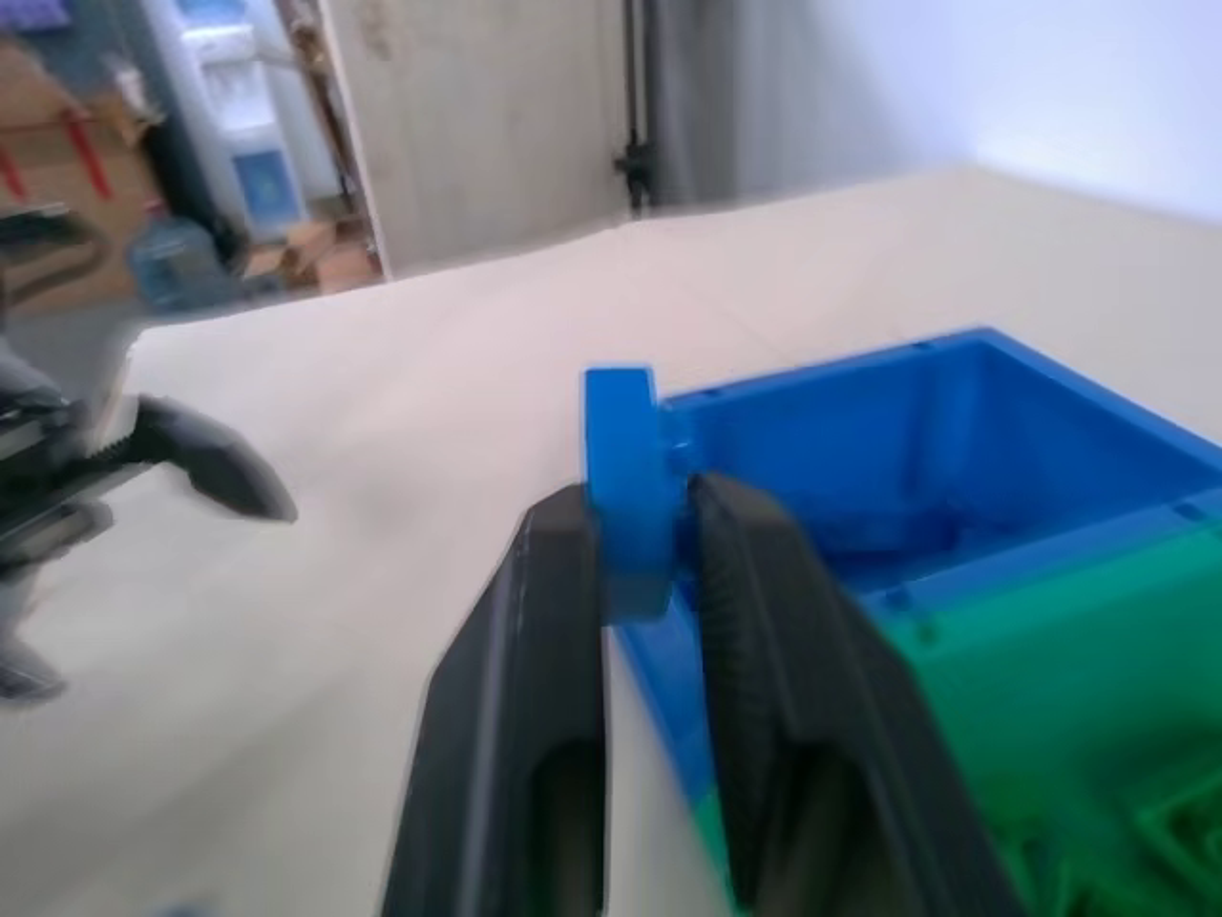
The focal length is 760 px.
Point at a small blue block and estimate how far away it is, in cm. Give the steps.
Location: (629, 488)
Endpoints: (616, 368), (654, 617)
Size in pixels = sqrt((654 - 616)**2 + (617 - 368)**2) = 252 px
True size ~ 3.4 cm
Depth = focal length * true size / size in pixels = 760 * 3.4 / 252 = 10.3 cm
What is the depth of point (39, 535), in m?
0.227
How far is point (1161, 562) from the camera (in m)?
0.181
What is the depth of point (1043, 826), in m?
0.189
